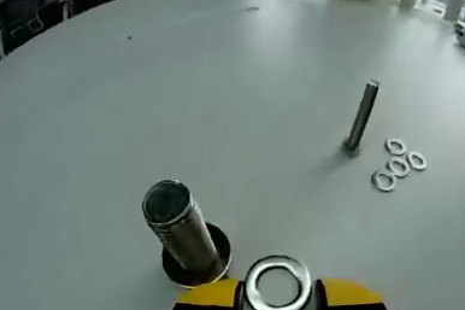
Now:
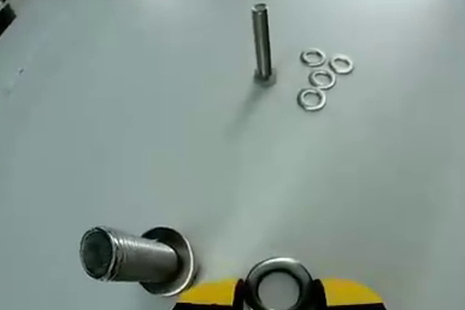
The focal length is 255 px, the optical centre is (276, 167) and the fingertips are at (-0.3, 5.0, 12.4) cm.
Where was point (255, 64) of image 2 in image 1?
[348, 132]
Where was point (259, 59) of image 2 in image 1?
[354, 129]
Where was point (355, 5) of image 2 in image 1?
[442, 115]
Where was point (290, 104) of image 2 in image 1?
[365, 178]
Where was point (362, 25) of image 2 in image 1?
[442, 134]
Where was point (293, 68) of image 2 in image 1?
[376, 149]
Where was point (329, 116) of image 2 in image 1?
[393, 200]
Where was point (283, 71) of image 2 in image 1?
[367, 149]
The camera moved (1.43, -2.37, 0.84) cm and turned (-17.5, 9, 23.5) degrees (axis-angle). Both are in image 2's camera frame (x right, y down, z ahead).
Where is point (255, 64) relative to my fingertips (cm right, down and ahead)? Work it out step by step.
In image 1: (348, 132)
Lens distortion: too large to triangulate
Depth ~ 18.1 cm
Right of the camera ~ -1.5 cm
Down from the camera ~ -7.7 cm
From the fingertips = (right, down, depth) - fingertips = (-1.5, -7.7, 18.1) - (-0.3, 5.0, 12.4) = (-1.2, -12.7, 5.7) cm
Between the fingers? no
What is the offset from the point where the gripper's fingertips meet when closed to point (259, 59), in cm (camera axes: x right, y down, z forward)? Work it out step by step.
In image 1: (354, 129)
Lens distortion: too large to triangulate
Depth ~ 15.4 cm
Right of the camera ~ -1.1 cm
Down from the camera ~ -6.9 cm
From the fingertips = (right, down, depth) - fingertips = (-1.1, -6.9, 15.4) - (-0.3, 5.0, 12.4) = (-0.8, -11.9, 3.0) cm
Between the fingers? no
